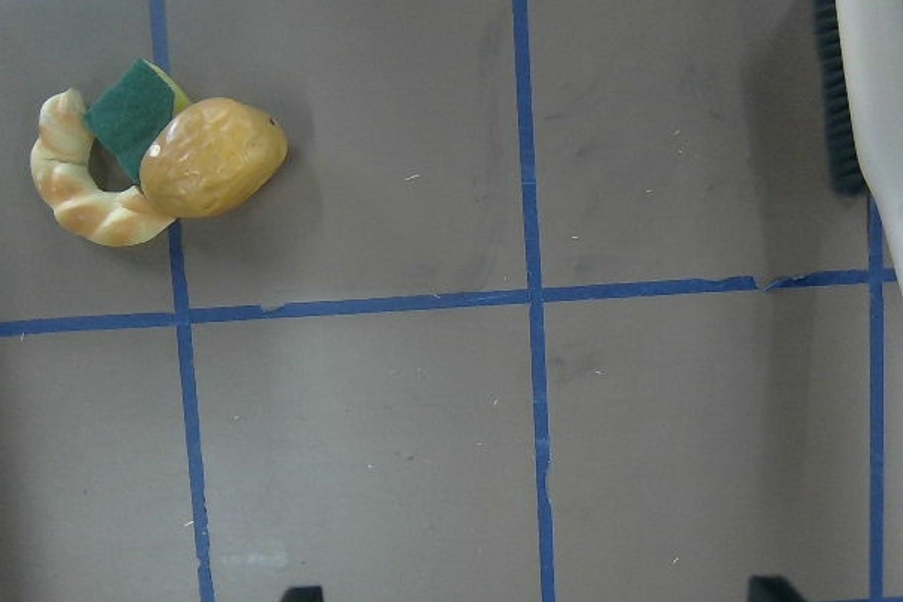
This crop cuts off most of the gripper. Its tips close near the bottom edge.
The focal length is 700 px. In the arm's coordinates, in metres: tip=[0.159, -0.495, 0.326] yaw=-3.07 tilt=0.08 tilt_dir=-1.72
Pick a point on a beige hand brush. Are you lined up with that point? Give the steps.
Beige hand brush: at (894, 163)
Where the gripper would land: (492, 419)
Offset right in the image ~ 0.248 m
Offset up in the image ~ 0.158 m
Image right, in the arm's axes = (cos(yaw), sin(yaw)) = (cos(-3.07), sin(-3.07)) = (-0.997, -0.072)
Image up, in the arm's axes = (-sin(yaw), cos(yaw)) = (0.072, -0.997)
Move = offset right * image right + offset up * image up = 0.248 * (-0.997, -0.072) + 0.158 * (0.072, -0.997) = (-0.236, -0.175) m
New position = tip + move = (0.159, -0.495) + (-0.236, -0.175) = (-0.077, -0.670) m
Length of the move = sqrt((-0.236)**2 + (-0.175)**2) = 0.294 m
Lined up (within 0.02 m)? 0.294 >= 0.02, so no
